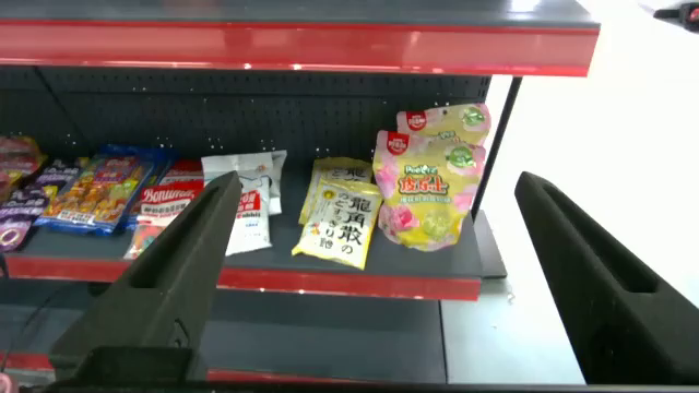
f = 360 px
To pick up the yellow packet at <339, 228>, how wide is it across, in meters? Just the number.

0.121

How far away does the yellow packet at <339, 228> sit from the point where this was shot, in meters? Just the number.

0.665

